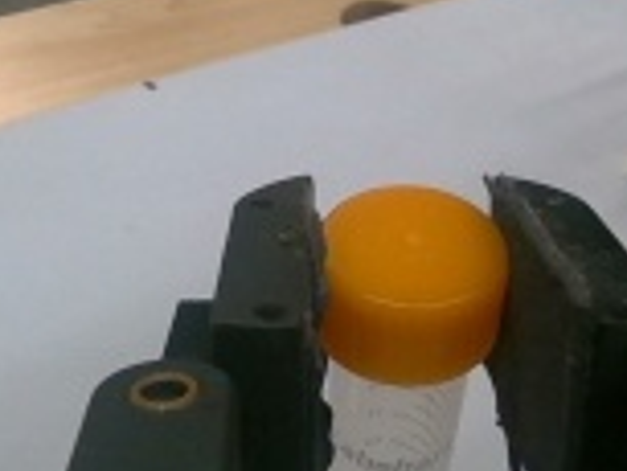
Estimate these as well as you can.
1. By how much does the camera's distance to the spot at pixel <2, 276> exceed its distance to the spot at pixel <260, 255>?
Roughly 19 centimeters farther from the camera.
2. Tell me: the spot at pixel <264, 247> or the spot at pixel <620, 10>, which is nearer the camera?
the spot at pixel <264, 247>
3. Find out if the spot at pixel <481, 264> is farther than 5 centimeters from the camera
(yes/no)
Yes.
